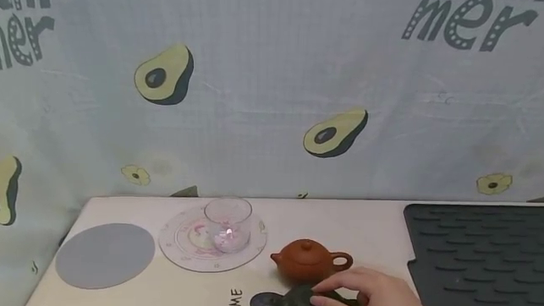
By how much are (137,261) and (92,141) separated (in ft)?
0.783

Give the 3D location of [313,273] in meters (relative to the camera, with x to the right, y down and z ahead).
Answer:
(0.058, 0.184, 0.548)

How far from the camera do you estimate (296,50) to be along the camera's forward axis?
22.61 inches

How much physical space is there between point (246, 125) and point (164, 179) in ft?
0.642

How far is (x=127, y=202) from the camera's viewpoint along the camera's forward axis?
705 millimetres

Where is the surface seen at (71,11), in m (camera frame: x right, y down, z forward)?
(-0.264, -0.206, 0.540)

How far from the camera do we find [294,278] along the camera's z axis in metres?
0.548

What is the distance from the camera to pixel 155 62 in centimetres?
58.1

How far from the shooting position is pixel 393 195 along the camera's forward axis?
29.05 inches

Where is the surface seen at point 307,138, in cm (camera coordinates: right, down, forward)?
(5.4, -2.2, 65.7)

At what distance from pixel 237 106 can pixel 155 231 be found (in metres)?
0.261

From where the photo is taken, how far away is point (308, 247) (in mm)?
554

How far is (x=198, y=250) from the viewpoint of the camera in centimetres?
61.6

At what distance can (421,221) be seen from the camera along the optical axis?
70.2 cm

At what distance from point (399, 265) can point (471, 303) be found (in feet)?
0.339

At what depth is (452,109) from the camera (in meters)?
0.650
